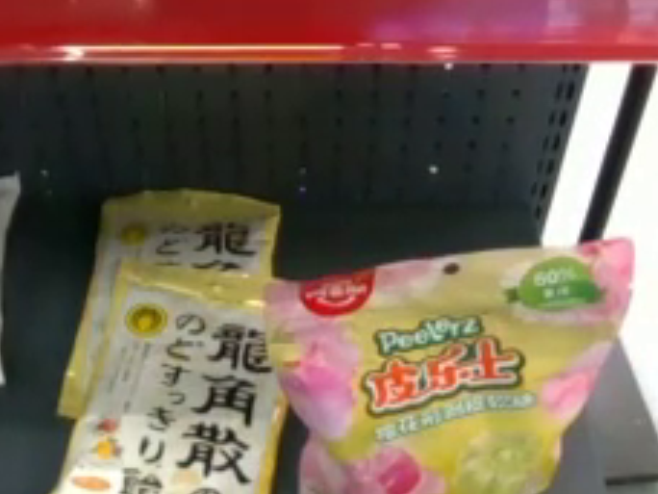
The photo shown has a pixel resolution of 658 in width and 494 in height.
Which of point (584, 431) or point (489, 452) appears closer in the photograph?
point (489, 452)

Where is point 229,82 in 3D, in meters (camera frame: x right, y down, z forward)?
(-0.073, -0.119, 0.680)

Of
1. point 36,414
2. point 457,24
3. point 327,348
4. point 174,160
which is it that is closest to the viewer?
point 457,24

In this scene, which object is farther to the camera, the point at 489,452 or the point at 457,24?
the point at 489,452

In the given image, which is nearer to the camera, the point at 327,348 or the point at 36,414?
the point at 327,348

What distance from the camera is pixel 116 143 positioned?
711 mm

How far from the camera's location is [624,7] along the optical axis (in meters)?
0.246

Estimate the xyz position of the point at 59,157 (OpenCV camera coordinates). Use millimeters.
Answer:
(-208, -69, 717)

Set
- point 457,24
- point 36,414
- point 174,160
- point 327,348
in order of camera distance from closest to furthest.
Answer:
point 457,24 < point 327,348 < point 36,414 < point 174,160

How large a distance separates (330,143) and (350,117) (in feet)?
0.093

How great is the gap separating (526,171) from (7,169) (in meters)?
0.400

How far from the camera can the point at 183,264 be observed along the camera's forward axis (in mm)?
668

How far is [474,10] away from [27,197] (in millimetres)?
567

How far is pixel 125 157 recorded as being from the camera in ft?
2.359

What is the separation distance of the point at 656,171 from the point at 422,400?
1.126 metres

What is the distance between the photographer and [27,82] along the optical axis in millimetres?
673

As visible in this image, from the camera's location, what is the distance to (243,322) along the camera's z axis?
2.126 ft

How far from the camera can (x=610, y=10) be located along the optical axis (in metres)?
0.246

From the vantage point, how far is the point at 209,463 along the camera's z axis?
1.898 ft

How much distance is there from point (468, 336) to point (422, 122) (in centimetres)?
26.3

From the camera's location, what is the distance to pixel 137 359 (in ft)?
2.024

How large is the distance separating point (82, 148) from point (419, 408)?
351 mm

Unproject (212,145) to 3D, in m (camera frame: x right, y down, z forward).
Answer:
(-0.089, -0.077, 0.716)
